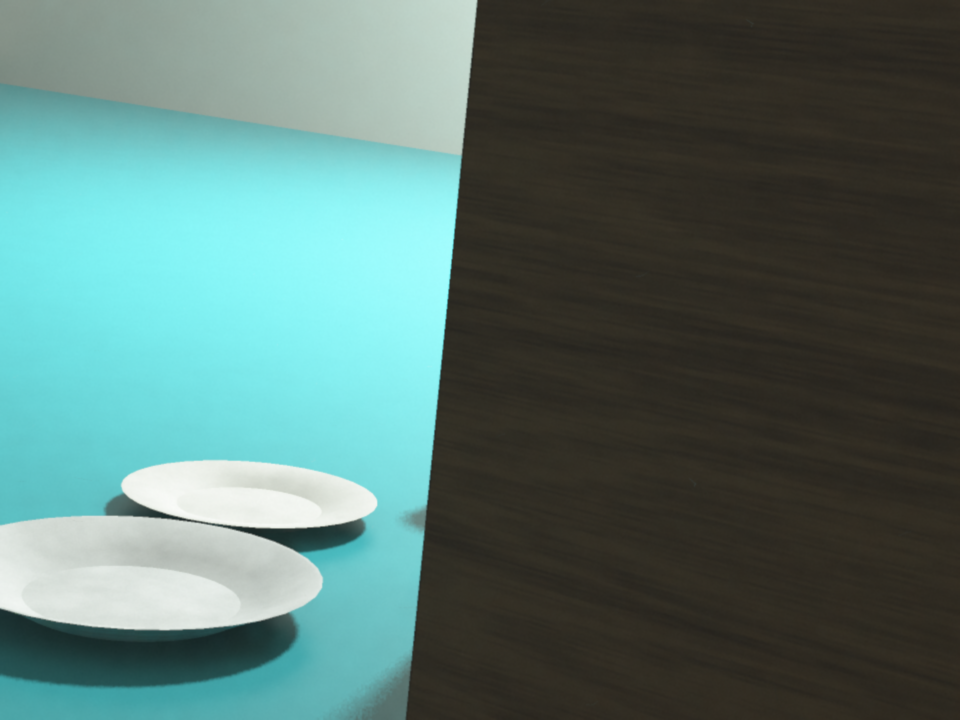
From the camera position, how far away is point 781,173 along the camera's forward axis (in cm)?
79.6

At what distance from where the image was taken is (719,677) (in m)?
0.834

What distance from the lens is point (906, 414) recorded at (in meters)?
0.776

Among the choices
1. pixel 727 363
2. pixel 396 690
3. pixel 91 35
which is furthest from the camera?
pixel 91 35

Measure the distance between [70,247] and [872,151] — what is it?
6.902ft

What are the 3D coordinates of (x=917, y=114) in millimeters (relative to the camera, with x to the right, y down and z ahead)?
(172, -96, 762)

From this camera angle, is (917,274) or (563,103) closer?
(917,274)

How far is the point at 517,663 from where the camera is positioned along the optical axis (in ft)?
2.923

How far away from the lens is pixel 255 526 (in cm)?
137.2

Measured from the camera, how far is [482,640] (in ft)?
2.954

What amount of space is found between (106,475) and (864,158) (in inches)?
35.07

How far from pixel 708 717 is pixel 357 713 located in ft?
0.960

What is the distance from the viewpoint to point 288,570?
1264mm

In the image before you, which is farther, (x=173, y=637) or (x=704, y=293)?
(x=173, y=637)

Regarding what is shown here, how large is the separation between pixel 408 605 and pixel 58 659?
255 mm

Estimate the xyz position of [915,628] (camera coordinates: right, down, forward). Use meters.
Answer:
(0.175, 0.108, 0.783)

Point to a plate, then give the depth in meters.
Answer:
[249,495], 1.496 meters

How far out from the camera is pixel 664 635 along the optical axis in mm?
847
